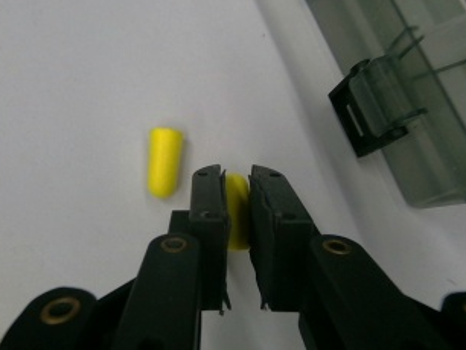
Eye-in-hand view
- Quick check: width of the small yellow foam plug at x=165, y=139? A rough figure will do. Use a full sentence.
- From the image, the width of the small yellow foam plug at x=165, y=139 is estimated at 0.01m.
